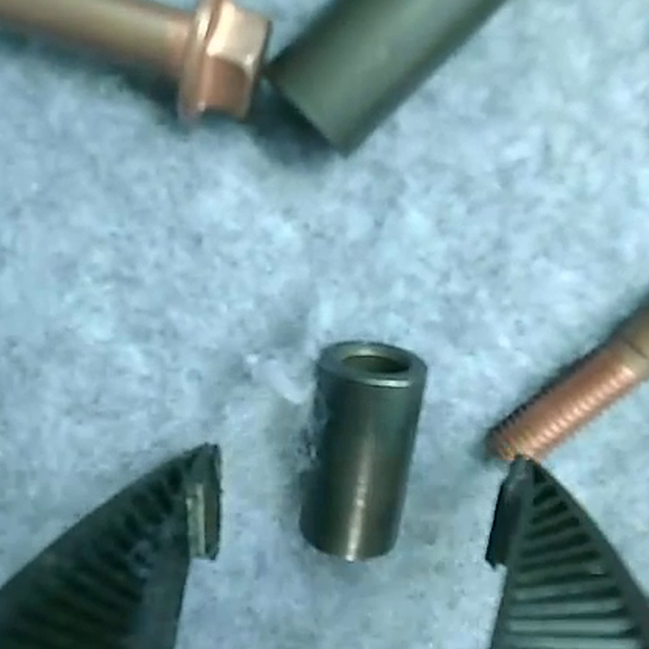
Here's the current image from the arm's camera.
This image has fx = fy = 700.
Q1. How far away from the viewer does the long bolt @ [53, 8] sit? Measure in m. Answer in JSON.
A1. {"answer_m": 0.10}

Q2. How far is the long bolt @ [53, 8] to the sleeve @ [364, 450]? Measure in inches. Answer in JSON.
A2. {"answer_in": 3}

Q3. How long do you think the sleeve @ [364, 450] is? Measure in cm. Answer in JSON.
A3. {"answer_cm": 4}

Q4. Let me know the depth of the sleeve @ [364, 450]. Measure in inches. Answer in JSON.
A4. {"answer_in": 4}

